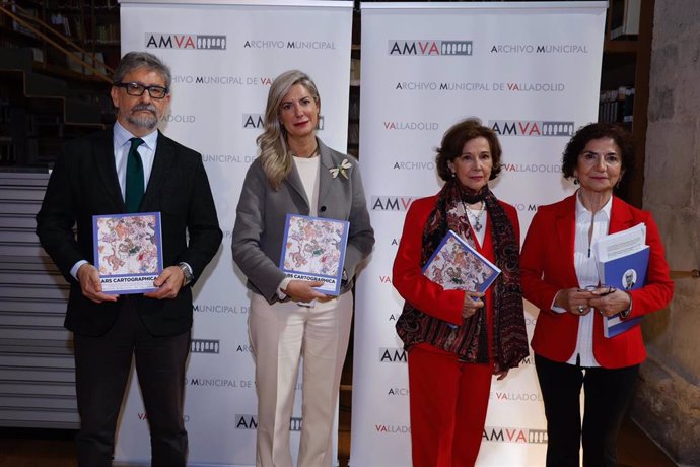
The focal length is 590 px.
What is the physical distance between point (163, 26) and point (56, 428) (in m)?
2.38

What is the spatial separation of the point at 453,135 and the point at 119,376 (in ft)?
5.20

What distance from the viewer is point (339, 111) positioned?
3102mm

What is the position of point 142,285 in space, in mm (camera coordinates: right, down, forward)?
(-762, 192, 2158)

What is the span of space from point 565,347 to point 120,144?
1872 mm

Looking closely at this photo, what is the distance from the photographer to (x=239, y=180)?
123 inches

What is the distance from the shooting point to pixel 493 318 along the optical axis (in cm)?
229

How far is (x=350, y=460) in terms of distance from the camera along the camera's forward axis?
327 cm

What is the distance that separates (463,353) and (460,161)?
738 mm

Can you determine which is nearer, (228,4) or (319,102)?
(319,102)

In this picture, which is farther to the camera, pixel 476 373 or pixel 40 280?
pixel 40 280

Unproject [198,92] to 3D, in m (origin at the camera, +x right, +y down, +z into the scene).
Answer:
(-0.81, -0.75, 3.13)

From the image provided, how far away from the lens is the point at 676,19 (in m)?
3.63

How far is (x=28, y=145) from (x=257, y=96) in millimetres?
5312

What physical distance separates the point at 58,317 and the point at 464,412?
2421 millimetres

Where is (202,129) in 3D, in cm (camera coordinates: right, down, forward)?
(-79, -56, 313)

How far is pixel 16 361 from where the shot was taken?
3.41 m

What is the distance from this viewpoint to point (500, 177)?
313 centimetres

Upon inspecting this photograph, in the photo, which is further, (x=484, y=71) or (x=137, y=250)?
(x=484, y=71)

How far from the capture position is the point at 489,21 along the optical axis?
10.0 feet

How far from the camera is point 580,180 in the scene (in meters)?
2.29
